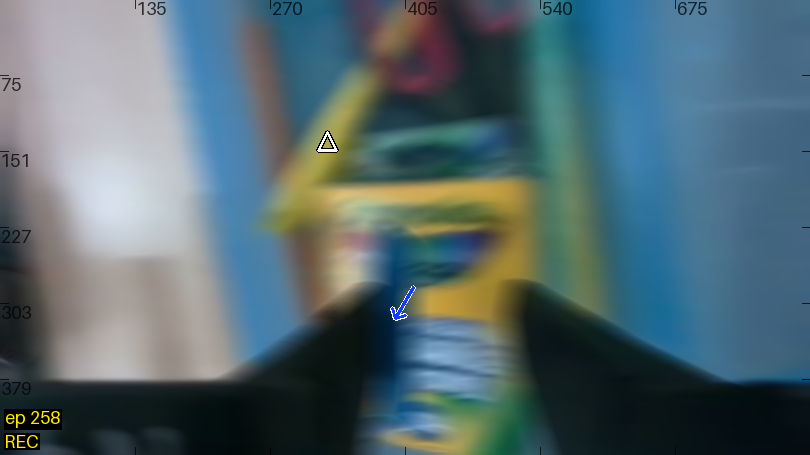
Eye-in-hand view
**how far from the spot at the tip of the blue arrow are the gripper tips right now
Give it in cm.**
The spot at the tip of the blue arrow lies roughly 2.1cm from the fingertips.

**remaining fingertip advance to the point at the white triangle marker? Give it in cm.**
The along-axis distance from the fingertips to the point at the white triangle marker works out to 6.8cm.

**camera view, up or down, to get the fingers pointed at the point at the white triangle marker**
For pointing at the point at the white triangle marker, the required shift in the wrist image is up.

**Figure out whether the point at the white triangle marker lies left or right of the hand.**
The point at the white triangle marker is positioned to the gripper's left.

